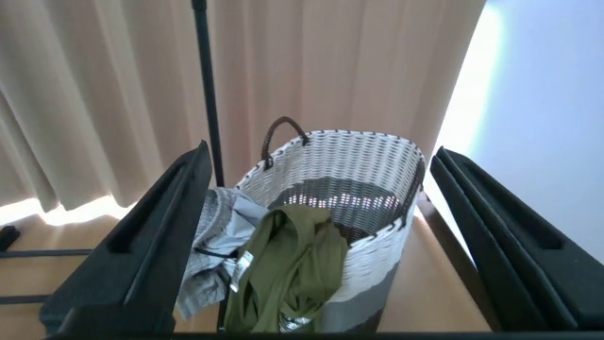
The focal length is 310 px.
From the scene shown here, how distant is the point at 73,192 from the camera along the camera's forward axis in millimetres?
1050

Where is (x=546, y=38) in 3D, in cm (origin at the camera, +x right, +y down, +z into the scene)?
(53.8, -29.0, 65.9)

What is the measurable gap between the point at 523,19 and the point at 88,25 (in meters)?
1.067

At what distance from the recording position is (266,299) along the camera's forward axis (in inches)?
15.65

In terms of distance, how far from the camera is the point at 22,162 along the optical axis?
3.163 feet

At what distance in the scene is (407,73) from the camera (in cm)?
102.8

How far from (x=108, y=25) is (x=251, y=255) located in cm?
76.8

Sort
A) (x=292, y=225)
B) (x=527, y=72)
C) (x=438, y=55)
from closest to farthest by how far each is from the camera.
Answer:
(x=292, y=225) → (x=527, y=72) → (x=438, y=55)

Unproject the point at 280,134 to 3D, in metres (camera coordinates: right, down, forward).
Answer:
(-0.066, -0.133, 1.105)

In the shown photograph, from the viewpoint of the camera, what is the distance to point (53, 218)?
1.030m

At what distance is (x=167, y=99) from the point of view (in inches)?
37.13

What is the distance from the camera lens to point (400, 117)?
3.642 ft

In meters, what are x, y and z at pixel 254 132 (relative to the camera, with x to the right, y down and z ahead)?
(-0.157, -0.136, 1.077)

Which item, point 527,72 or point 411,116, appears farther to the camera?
point 411,116

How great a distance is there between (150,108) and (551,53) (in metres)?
1.050

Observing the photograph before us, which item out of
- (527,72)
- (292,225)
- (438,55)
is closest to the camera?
(292,225)

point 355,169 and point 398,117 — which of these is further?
point 398,117

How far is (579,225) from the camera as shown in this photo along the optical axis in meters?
0.621

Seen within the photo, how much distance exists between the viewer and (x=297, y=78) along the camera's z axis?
100.0cm

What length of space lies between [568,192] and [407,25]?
63.2cm

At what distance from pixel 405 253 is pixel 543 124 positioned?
536 millimetres

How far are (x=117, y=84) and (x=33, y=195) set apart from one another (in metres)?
0.530

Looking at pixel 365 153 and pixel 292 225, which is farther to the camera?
pixel 365 153
